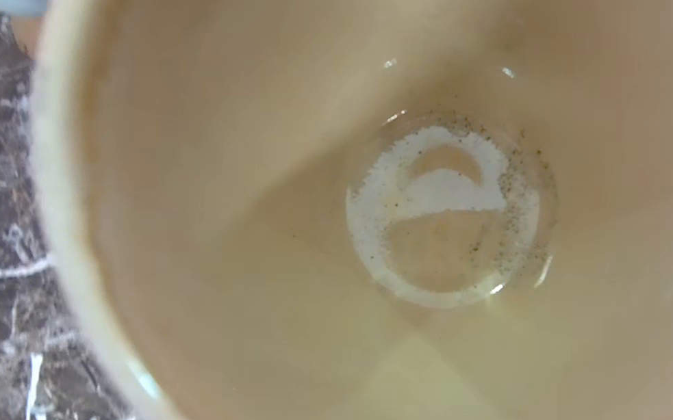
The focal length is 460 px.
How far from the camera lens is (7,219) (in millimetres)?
306

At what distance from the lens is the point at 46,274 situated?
0.975 ft

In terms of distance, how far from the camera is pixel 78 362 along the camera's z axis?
0.942 ft

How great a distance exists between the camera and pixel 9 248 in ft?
0.998

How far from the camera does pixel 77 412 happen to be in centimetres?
28.4

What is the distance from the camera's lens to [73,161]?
55mm

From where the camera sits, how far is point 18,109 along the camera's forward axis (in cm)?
31.2

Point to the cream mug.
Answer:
(430,185)
